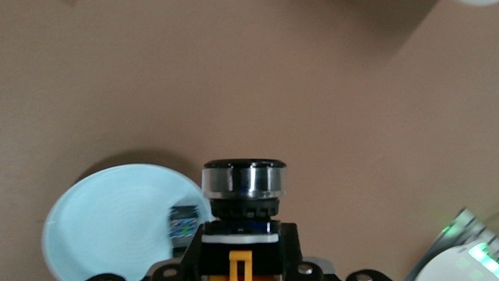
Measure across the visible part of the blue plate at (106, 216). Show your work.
Real size ≈ 18.0 cm
Opposite edges: (50, 271), (188, 177)
Size in the image = √((188 − 50)² + (271 − 177)²) = 167 px
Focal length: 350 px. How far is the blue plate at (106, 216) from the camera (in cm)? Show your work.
Depth = focal length × real size / size in the image = 350 × 18.0 / 167 = 37.7 cm
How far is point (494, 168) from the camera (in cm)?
57.1
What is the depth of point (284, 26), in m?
0.402
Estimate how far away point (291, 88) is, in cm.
42.6
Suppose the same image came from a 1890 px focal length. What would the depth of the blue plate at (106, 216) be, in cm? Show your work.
Depth = focal length × real size / size in the image = 1890 × 18.0 / 167 = 203.7 cm
